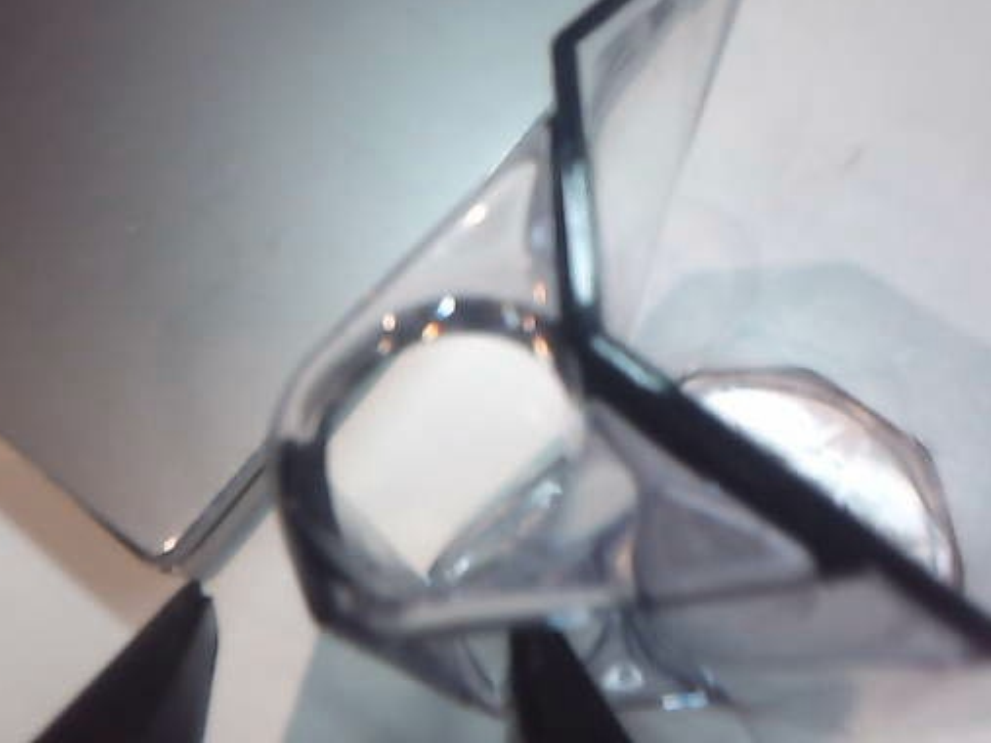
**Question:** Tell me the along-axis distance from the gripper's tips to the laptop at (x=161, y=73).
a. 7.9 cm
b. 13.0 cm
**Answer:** b. 13.0 cm

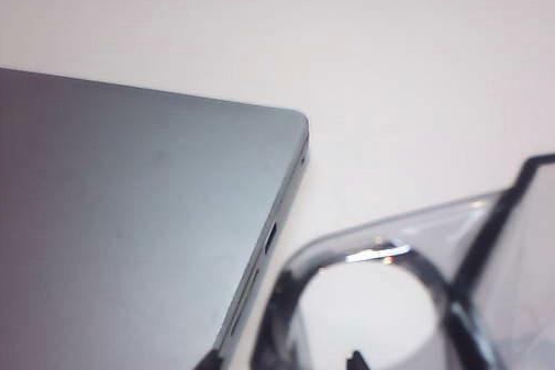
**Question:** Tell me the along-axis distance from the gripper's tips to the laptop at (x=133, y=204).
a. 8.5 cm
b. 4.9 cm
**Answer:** a. 8.5 cm

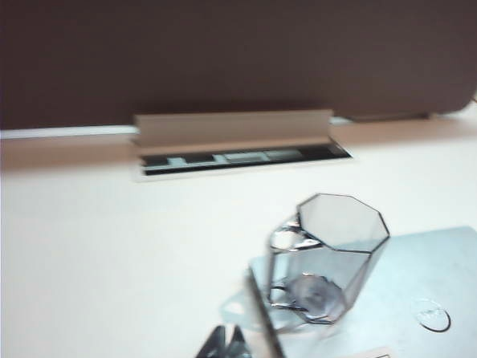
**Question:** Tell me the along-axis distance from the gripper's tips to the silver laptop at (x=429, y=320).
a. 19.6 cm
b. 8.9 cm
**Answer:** a. 19.6 cm

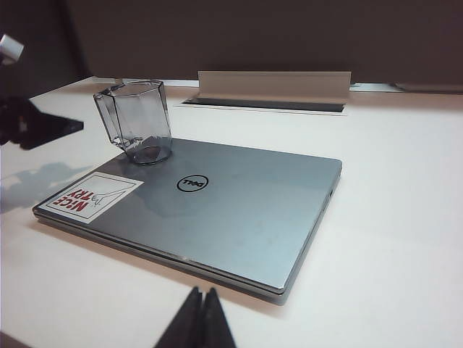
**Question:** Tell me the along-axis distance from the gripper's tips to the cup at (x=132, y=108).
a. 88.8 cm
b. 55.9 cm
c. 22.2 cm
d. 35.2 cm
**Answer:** d. 35.2 cm

